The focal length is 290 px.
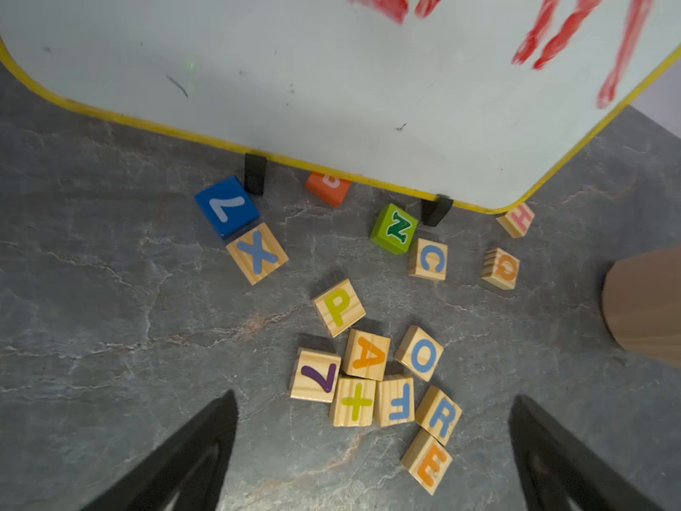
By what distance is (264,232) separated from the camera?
7.90 inches

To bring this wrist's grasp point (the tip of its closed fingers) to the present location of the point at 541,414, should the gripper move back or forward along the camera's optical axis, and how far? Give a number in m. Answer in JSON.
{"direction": "back", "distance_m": 0.018}

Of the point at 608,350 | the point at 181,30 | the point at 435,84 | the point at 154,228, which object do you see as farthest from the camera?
the point at 608,350

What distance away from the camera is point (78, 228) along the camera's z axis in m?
0.183

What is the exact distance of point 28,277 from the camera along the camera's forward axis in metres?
0.174

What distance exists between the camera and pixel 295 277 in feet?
0.714

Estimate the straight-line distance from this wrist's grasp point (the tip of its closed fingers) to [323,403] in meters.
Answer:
0.130

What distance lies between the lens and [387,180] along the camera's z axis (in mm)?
224

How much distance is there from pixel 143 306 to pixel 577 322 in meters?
0.407

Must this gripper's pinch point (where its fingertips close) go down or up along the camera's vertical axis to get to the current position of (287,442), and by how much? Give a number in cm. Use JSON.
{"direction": "down", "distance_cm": 7.2}

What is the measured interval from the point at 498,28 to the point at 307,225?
16.5 centimetres

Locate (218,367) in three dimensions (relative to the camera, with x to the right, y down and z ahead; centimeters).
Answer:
(-7.9, 6.9, 19.6)

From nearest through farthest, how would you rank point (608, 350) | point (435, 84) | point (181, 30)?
point (181, 30) < point (435, 84) < point (608, 350)

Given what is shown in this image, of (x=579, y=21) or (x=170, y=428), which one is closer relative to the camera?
(x=579, y=21)

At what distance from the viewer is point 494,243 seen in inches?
11.03

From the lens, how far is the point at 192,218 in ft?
0.660

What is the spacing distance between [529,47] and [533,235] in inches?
7.83

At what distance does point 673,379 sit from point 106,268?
62.4cm

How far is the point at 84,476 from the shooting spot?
0.172 metres

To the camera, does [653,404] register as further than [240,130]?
Yes

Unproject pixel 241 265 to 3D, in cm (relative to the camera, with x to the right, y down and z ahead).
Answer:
(-6.4, 0.6, 19.4)

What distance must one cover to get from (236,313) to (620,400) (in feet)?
1.406

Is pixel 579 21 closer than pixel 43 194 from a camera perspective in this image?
Yes

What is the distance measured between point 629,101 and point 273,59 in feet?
0.755

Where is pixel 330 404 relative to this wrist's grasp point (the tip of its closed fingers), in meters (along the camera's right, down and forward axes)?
(-0.015, 0.054, 0.119)

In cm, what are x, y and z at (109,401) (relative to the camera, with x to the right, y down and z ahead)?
(-13.3, 8.0, 17.8)

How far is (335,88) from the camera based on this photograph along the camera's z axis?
17.0cm
